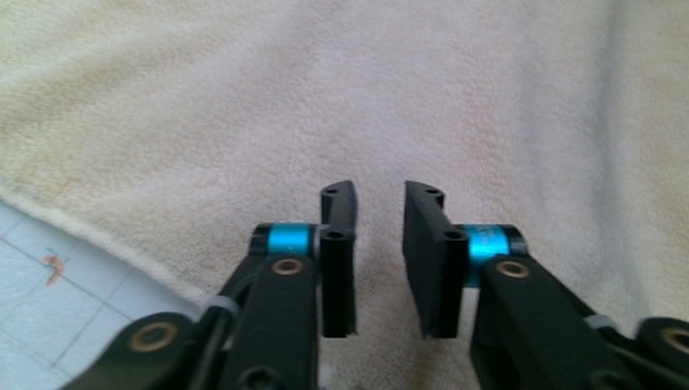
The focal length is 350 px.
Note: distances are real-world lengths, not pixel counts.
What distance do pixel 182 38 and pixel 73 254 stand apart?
0.112 m

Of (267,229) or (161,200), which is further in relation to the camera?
(161,200)

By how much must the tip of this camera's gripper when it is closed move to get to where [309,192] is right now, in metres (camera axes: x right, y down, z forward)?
(-0.023, -0.008, 0.021)

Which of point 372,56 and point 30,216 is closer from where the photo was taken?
point 30,216

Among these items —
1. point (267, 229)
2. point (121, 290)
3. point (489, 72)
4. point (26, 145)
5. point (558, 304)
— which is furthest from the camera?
point (489, 72)

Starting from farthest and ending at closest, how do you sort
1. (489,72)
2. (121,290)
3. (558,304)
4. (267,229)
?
(489,72) → (121,290) → (267,229) → (558,304)

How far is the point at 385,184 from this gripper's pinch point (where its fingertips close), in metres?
0.027

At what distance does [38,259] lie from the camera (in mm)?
118

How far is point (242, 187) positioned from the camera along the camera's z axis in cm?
13.4

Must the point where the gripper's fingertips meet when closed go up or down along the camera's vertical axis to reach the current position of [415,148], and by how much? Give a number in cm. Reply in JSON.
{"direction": "up", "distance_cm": 2.7}

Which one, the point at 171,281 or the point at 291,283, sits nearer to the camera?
the point at 291,283

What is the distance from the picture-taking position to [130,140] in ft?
0.467

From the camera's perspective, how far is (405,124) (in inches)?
5.98

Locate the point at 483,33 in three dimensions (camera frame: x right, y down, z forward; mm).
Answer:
(72, -85, 183)

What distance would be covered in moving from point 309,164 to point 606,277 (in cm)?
13.0

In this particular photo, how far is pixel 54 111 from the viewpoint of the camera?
0.486ft

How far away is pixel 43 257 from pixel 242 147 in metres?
0.077

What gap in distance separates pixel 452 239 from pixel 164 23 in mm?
181

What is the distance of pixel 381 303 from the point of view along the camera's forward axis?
118mm

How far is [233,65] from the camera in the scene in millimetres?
165

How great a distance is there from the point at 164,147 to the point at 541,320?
140 mm

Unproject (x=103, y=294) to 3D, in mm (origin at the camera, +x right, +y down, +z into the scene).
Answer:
(-78, 32, 113)

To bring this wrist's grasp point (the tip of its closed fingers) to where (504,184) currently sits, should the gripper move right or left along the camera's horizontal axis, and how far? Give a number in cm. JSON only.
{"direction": "right", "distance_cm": 5.6}

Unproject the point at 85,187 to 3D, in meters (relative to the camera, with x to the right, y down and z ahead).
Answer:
(-0.098, -0.003, 0.131)

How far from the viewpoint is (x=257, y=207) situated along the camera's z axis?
0.427 feet

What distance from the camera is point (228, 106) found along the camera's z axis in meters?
0.153
